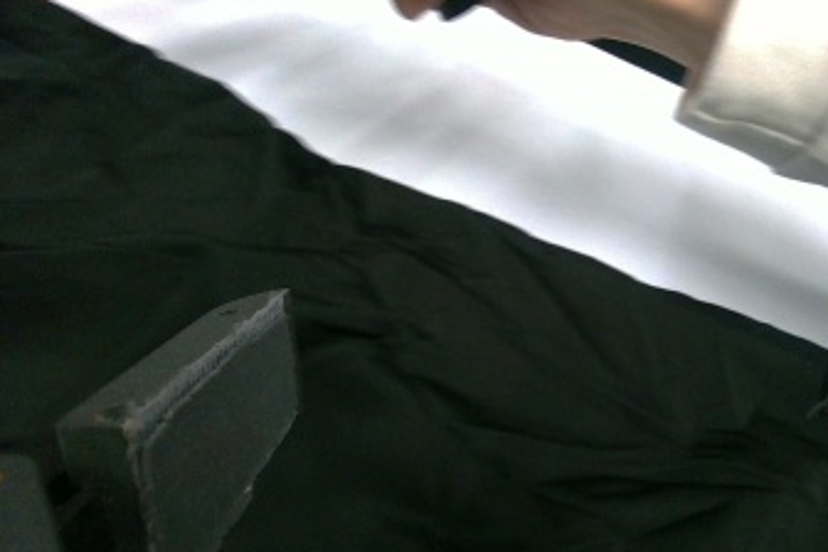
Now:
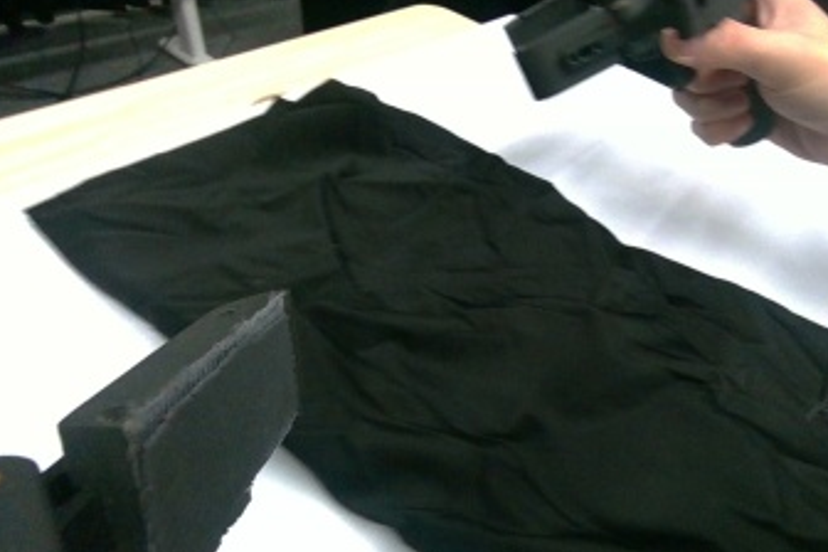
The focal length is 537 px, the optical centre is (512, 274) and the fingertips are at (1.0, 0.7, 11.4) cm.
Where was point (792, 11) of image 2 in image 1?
out of view
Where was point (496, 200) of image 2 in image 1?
[129, 108]
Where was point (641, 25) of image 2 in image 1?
out of view
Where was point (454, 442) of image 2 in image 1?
out of view
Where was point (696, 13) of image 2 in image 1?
out of view
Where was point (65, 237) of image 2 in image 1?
out of view
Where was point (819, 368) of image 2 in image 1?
[562, 307]
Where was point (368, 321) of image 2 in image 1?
out of view
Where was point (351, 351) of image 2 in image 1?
out of view
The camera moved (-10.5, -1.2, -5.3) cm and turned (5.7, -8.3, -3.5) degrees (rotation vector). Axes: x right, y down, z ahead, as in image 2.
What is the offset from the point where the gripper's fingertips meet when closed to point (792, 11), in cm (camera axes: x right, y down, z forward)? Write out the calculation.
In image 1: out of view, so can't triangulate
Depth: about 25.0 cm
Right of the camera: about 13.2 cm
Down from the camera: about -12.4 cm
From the fingertips = (right, down, depth) - fingertips = (13.2, -12.4, 25.0) - (1.0, 0.7, 11.4) = (12.2, -13.1, 13.6) cm
Between the fingers? no
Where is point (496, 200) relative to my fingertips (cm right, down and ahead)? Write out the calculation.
In image 1: (129, 108)
Lens distortion: small
Without the rotation = (129, 108) rotated by (-5.7, 8.3, 3.5) degrees = (252, 158)
Disparity in x = 252 - 496 = -244 px
Pixels from centre = 252 - 512 = -260 px
Depth = (focal length * move right - pixels from centre * move ahead) / disparity = (537 * (-10.5) - (-260) * (-5.3)) / (-244) = (-5638.5 - 1378) / (-244) = -7016.5 / (-244) = 28.8 cm
Right of the camera = (x - centre x) * depth / focal length = (496 - 512) * 28.8 / 537 = -0.9 cm
Down from the camera = (y - centre y) * depth / focal length = (200 - 274) * 28.8 / 537 = -4.0 cm
From the fingertips = (right, down, depth) - fingertips = (-0.9, -4.0, 28.8) - (1.0, 0.7, 11.4) = (-1.9, -4.7, 17.4) cm
Between the fingers? no
